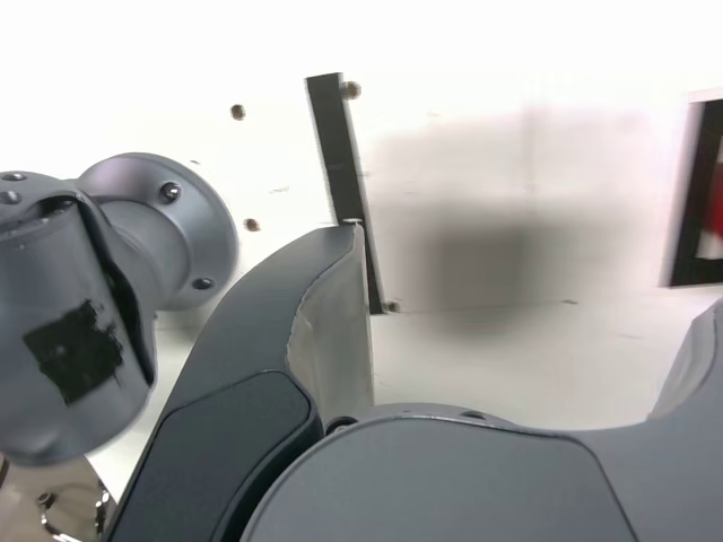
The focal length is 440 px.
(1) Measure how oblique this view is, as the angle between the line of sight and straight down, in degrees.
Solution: 29
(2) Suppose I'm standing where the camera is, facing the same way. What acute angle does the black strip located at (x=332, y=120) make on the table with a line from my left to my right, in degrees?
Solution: 79
